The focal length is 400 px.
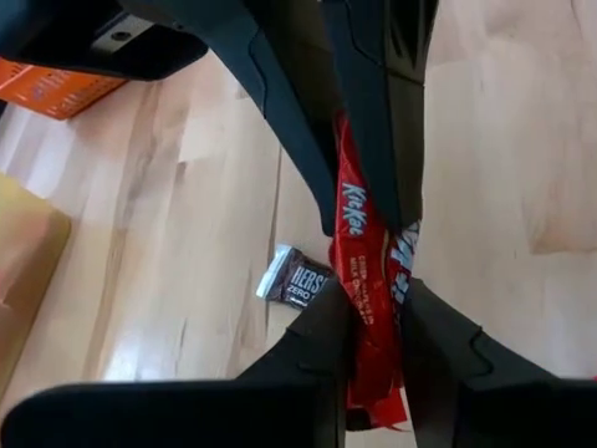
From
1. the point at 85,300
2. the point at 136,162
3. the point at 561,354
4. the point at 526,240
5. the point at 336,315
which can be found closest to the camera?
the point at 336,315

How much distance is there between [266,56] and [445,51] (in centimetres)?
17.9

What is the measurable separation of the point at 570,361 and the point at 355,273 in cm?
11.5

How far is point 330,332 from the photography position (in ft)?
0.242

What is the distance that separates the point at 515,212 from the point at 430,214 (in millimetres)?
39

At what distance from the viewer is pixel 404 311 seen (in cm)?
8.7

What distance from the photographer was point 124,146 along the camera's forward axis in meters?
0.341

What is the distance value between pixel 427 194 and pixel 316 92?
0.120 metres

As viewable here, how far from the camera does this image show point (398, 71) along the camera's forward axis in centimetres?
8.6

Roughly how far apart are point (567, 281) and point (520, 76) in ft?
0.371

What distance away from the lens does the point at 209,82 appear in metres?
0.325

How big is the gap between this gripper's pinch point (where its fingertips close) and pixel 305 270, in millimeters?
99

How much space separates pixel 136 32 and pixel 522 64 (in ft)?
0.617

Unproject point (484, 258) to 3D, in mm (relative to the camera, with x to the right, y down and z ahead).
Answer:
(84, 16, 176)

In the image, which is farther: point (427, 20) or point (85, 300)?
point (85, 300)

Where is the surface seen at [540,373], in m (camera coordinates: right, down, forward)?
(0.037, 0.023, 0.058)

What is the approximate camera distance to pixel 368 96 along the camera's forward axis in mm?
85

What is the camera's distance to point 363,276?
91 mm

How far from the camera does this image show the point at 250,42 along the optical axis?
0.311 ft

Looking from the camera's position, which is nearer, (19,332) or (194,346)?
(194,346)

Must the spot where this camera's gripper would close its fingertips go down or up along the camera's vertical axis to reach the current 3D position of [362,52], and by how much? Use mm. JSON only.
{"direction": "up", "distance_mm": 56}

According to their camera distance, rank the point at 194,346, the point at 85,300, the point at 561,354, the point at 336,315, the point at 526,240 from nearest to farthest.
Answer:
the point at 336,315 < the point at 561,354 < the point at 526,240 < the point at 194,346 < the point at 85,300

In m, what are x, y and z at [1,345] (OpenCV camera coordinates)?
(-0.196, 0.081, 0.284)

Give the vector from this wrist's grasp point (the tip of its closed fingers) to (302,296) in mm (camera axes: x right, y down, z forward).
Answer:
(-18, 16, 93)

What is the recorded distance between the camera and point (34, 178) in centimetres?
38.5

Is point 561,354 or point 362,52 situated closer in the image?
point 362,52

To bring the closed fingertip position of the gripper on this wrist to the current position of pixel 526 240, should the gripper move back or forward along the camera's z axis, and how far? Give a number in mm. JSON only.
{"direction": "forward", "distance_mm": 62}
